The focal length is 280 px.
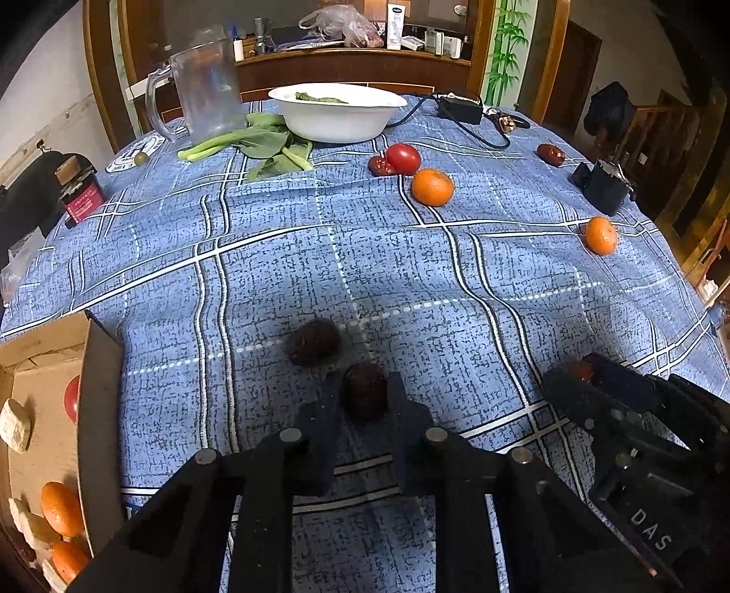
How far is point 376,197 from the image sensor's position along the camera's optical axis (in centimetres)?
20.8

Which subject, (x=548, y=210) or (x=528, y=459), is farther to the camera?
(x=548, y=210)

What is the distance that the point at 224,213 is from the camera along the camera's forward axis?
186 millimetres

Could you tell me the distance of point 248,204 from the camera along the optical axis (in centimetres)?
19.1

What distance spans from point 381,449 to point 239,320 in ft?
0.322

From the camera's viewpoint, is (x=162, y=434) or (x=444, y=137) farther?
(x=444, y=137)

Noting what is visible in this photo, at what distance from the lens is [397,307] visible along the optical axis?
14.9cm

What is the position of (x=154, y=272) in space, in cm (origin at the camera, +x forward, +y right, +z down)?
(15.7, -14.8, -2.5)

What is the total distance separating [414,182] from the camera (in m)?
0.203

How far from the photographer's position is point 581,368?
11.2 cm

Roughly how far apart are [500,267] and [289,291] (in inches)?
5.14

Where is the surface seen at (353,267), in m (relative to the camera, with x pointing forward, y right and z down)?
(0.164, -0.006, -0.023)

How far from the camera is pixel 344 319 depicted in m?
0.145

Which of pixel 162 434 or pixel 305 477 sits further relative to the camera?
pixel 162 434

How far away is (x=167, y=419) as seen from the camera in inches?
4.30

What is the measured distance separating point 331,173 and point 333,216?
0.055 meters

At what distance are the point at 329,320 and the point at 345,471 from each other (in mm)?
70

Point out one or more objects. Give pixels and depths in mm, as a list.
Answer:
- tabletop (410, 283): 162 mm
- dark wrinkled date (363, 396): 113 mm
